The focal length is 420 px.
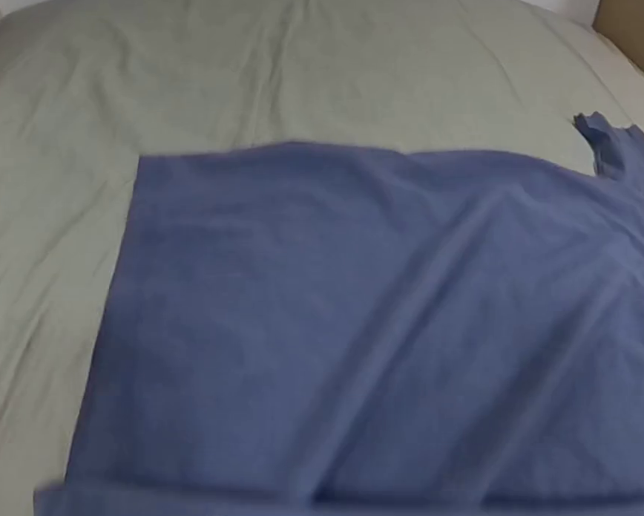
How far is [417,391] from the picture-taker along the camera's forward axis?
0.210 metres

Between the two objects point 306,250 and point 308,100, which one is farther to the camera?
point 308,100

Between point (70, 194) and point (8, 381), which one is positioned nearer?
point (8, 381)

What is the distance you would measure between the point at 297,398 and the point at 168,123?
0.866ft

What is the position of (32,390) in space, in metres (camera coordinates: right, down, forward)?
(-0.152, 0.067, 0.178)

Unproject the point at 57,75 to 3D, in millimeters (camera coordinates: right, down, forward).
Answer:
(-297, -241, 420)

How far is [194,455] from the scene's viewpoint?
17.1 cm

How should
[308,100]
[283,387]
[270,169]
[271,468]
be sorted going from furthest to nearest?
[308,100], [270,169], [283,387], [271,468]

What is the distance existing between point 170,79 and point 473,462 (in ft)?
1.377

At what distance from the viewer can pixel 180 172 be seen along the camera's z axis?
0.965 ft

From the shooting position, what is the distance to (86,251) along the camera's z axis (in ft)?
0.796

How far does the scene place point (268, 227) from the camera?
0.264 metres

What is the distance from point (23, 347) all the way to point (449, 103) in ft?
1.387

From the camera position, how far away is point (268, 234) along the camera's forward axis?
260 millimetres

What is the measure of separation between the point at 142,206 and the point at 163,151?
0.219 ft

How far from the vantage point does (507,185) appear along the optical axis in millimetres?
335

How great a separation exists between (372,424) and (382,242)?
11.9cm

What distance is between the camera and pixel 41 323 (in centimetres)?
20.5

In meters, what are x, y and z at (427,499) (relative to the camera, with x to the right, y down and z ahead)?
(0.057, 0.109, 0.177)

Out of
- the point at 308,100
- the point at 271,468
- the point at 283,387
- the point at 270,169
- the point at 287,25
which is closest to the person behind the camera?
the point at 271,468

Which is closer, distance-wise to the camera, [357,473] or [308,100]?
[357,473]

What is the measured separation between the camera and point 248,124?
34.4 cm

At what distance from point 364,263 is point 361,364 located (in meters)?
0.069
